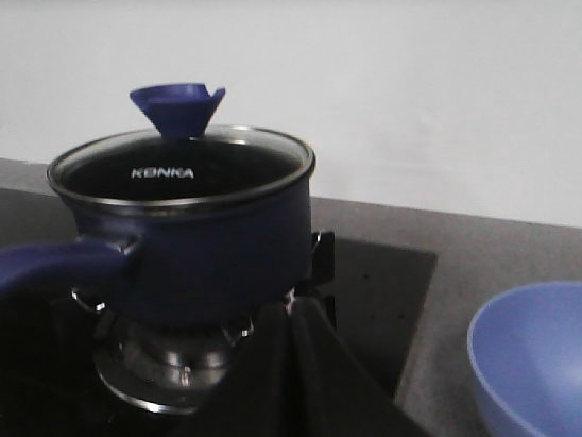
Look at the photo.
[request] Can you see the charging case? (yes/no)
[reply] no
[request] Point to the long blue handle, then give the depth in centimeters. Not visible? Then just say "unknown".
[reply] (29, 273), 23.6 centimetres
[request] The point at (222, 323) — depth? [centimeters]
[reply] 32.9 centimetres
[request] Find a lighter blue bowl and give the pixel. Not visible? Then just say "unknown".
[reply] (554, 369)
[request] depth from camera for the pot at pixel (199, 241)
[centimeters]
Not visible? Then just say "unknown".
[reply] 29.6 centimetres
